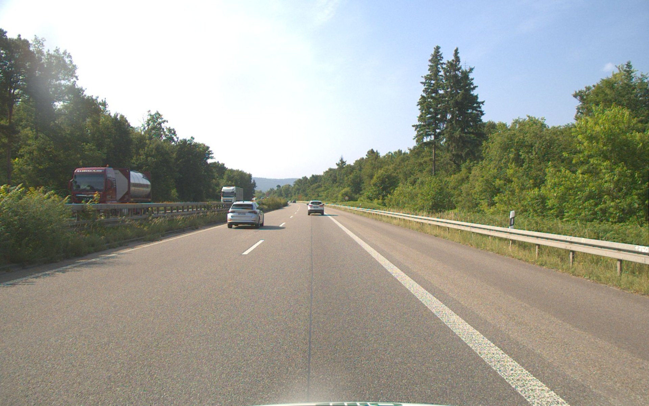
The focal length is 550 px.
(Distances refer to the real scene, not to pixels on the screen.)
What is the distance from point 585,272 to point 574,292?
2609mm

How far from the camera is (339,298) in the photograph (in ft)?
28.6

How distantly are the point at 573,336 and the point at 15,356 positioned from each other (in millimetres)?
6100

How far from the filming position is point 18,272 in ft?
39.4

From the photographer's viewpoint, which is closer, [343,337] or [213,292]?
[343,337]

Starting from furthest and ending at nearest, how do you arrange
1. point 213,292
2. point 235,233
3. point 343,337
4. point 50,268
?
point 235,233
point 50,268
point 213,292
point 343,337

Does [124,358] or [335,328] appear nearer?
[124,358]

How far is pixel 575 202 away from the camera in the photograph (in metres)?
20.3

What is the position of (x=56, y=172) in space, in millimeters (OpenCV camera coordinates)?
(-36117, -3392, 72220)

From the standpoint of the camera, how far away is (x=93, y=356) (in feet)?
17.9

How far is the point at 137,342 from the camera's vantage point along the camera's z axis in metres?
6.01

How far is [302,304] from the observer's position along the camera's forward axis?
8248 mm

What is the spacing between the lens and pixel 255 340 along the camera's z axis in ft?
20.2

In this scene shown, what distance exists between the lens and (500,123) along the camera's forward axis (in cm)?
5362

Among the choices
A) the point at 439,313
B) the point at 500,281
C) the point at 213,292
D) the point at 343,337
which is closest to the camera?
the point at 343,337

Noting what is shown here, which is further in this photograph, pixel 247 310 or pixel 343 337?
pixel 247 310

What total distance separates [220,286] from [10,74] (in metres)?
57.9

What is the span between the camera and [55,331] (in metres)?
6.54

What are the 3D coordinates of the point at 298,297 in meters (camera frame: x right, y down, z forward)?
(-0.50, 1.51, 8.86)

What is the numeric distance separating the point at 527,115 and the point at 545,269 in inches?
1737

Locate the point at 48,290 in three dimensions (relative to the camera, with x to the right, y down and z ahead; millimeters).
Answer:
(-4817, 1488, 9357)

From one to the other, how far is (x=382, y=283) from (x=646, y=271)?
4.98 m

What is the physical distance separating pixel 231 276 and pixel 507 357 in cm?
694
